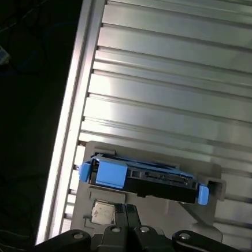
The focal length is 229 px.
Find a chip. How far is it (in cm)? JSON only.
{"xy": [102, 213], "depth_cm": 34.4}
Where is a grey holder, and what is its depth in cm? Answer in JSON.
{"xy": [156, 156], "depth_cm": 36.1}
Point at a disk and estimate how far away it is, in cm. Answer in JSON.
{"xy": [145, 178], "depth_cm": 21.2}
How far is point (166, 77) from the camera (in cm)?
37.3
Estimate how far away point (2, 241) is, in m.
1.208
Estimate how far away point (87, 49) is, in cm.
38.2
